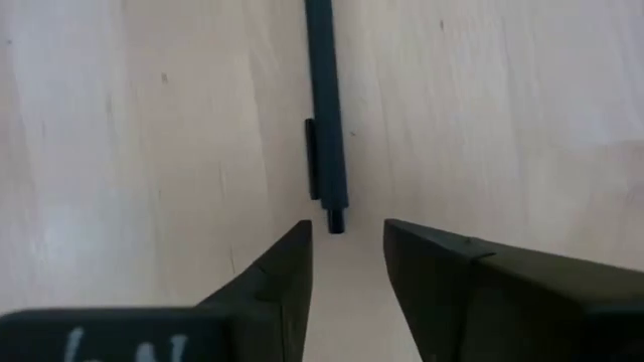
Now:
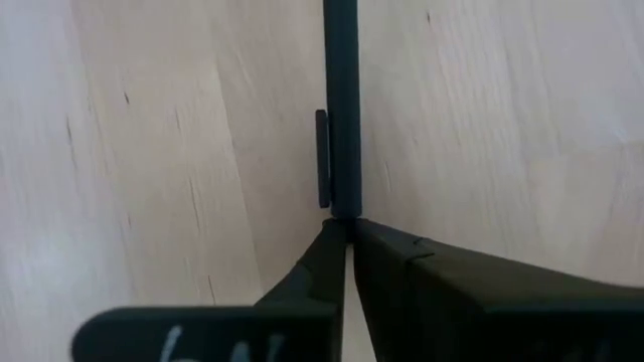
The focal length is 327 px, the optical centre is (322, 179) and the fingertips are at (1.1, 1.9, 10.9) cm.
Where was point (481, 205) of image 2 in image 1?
[475, 194]
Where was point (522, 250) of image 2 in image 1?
[509, 234]
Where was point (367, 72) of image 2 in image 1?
[385, 73]
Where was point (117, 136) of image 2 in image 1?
[153, 115]
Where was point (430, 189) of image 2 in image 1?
[432, 178]
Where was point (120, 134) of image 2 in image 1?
[156, 113]
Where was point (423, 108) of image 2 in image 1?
[431, 106]
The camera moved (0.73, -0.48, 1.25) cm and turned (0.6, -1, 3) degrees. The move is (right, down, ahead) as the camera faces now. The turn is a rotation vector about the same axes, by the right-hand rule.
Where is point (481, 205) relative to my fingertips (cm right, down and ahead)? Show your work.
Match in image 1: (475, 194)
Lens distortion: small
Without the rotation = (475, 194) rotated by (-0.6, 1, -3) degrees = (483, 189)
Disparity in y = 189 - 205 = -16 px
Pixels from centre = 189 - 179 = 10 px
Depth = (focal length × move down - pixels from centre × move ahead) / disparity = (327 × (-0.48) - 10 × 1.25) / (-16) = (-156.96 - 12.5) / (-16) = -169.46 / (-16) = 10.6 cm
Right of the camera = (x - centre x) × depth / focal length = (481 - 322) × 10.6 / 327 = 5.2 cm
Down from the camera = (y - centre y) × depth / focal length = (205 - 179) × 10.6 / 327 = 0.8 cm
From the fingertips = (right, down, depth) - fingertips = (5.2, 0.8, 10.6) - (1.1, 1.9, 10.9) = (4.1, -1.1, -0.3) cm
Between the fingers? maybe
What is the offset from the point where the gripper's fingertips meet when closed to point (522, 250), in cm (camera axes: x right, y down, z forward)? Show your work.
Match in image 1: (509, 234)
Lens distortion: small
Without the rotation = (509, 234) rotated by (-0.6, 1, -3) degrees = (520, 228)
Disparity in y = 228 - 250 = -22 px
Pixels from centre = 228 - 179 = 49 px
Depth = (focal length × move down - pixels from centre × move ahead) / disparity = (327 × (-0.48) - 49 × 1.25) / (-22) = (-156.96 - 61.25) / (-22) = -218.21 / (-22) = 9.9 cm
Right of the camera = (x - centre x) × depth / focal length = (522 - 322) × 9.9 / 327 = 6.1 cm
Down from the camera = (y - centre y) × depth / focal length = (250 - 179) × 9.9 / 327 = 2.1 cm
From the fingertips = (right, down, depth) - fingertips = (6.1, 2.1, 9.9) - (1.1, 1.9, 10.9) = (5.0, 0.2, -1.0) cm
Between the fingers? no
